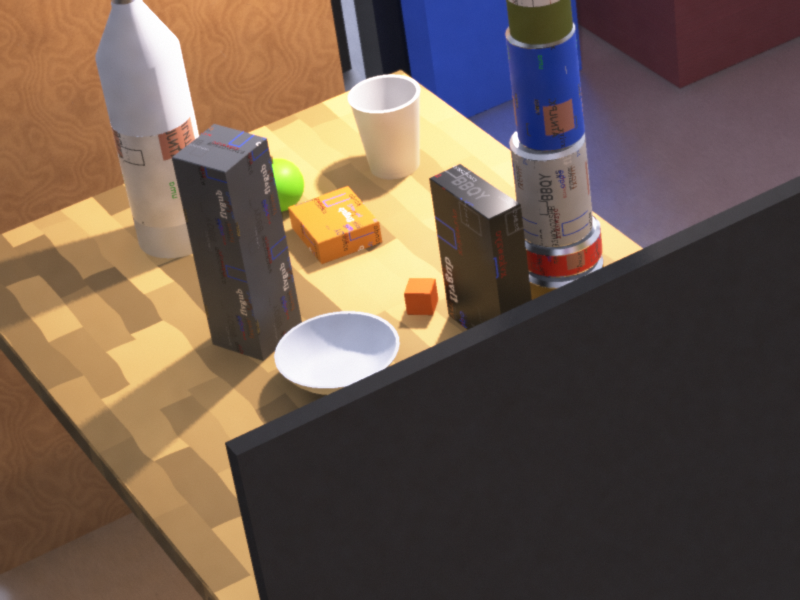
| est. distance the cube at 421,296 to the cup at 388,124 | 0.3 metres. |
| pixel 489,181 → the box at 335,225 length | 0.2 metres. |
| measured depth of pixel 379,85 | 2.5 metres. |
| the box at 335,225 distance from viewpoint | 2.4 metres. |
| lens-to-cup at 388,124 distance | 2.5 metres. |
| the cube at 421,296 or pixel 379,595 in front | Pixel 379,595. |
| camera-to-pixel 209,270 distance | 2.2 metres. |
